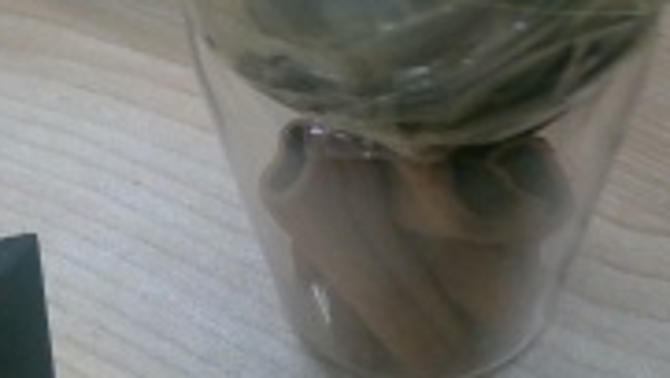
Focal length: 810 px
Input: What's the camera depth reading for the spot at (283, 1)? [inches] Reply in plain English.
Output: The spot at (283, 1) is at a depth of 2.6 inches.
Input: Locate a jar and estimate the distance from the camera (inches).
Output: (423, 83), 2.7 inches
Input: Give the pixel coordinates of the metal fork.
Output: I can't find the metal fork in this picture.
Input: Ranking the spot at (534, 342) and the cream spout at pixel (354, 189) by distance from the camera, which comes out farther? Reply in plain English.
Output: I don't see the cream spout anywhere in the frame.
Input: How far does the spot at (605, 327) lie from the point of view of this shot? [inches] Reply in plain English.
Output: Along the camera's viewing axis, the spot at (605, 327) is 5.8 inches out.
